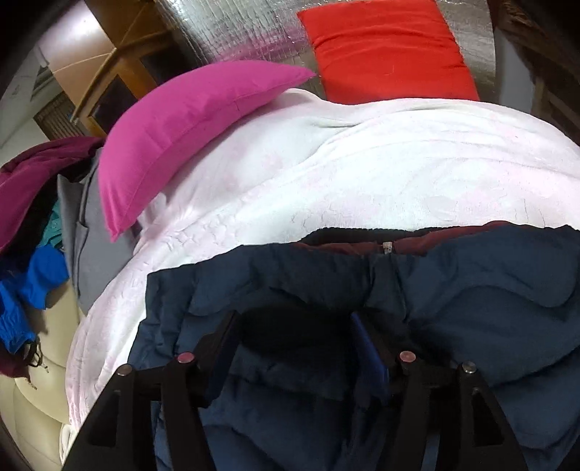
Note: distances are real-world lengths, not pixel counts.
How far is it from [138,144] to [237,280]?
10.22 inches

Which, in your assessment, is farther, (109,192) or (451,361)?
(109,192)

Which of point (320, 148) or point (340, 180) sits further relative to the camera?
point (320, 148)

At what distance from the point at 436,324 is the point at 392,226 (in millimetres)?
119

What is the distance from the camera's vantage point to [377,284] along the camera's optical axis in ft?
0.393

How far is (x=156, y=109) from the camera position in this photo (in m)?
0.224

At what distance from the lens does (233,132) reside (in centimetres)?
30.6

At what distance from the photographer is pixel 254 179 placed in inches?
12.38

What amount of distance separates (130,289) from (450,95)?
738 millimetres

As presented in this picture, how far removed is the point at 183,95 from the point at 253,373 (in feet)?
1.114

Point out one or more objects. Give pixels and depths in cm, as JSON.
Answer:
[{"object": "jacket", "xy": [452, 290], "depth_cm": 10.0}]

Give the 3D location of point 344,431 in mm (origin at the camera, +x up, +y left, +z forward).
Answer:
(-83, -24, 79)

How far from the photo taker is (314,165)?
288mm

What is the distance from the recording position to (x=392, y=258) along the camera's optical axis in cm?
12.6

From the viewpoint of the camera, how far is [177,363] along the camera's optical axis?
0.221 feet

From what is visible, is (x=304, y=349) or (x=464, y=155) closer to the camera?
(x=304, y=349)

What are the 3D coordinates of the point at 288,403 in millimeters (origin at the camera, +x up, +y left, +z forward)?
(-73, 3, 92)

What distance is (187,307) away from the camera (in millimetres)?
156
